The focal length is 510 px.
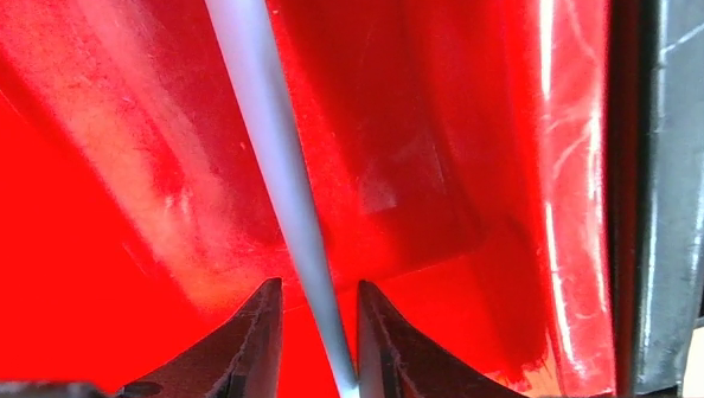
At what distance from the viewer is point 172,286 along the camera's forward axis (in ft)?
0.538

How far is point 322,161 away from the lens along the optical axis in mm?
144

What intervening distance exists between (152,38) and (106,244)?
2.60 inches

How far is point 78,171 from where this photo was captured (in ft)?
0.448

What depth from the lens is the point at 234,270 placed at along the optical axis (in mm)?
163

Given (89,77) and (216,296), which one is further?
(216,296)

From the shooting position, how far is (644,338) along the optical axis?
7.8 cm

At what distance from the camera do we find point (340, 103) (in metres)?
0.136

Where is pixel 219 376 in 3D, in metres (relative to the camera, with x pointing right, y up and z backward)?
(-0.021, -0.028, -0.077)

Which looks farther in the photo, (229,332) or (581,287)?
(229,332)

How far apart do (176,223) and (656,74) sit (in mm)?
129

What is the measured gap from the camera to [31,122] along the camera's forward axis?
12.7cm

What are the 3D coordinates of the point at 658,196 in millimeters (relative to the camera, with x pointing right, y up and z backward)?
(36, 0, -62)

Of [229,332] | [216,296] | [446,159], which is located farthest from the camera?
[216,296]

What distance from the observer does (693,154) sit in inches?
2.33

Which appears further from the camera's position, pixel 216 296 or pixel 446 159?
pixel 216 296

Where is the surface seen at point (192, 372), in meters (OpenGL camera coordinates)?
(-0.025, -0.027, -0.077)

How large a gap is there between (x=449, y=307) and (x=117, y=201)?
10.4 cm

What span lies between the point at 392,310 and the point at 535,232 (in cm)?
5.3

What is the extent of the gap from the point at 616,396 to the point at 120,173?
0.420 ft

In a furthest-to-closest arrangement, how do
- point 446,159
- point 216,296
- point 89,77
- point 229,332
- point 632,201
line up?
point 216,296 > point 446,159 > point 89,77 > point 229,332 > point 632,201

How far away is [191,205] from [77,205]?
0.105 feet

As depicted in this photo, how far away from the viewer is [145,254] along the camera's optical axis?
0.509ft
